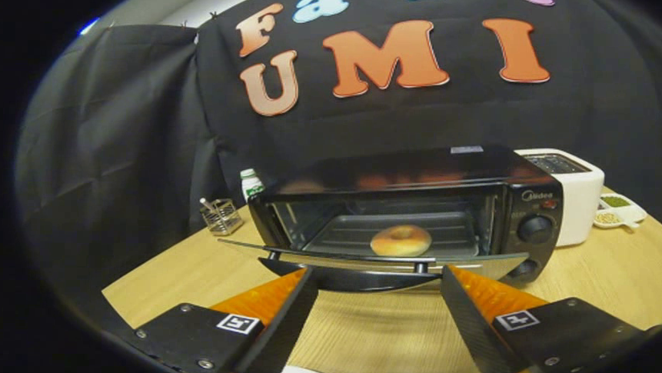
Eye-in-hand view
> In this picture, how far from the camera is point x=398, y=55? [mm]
628 millimeters.
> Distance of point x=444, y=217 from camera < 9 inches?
No.
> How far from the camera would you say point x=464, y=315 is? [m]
0.093 meters.
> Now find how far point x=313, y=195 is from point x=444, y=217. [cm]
22.3 centimeters.
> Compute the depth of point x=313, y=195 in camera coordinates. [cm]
26.7 centimeters.
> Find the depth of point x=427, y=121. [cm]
67.5 centimeters.
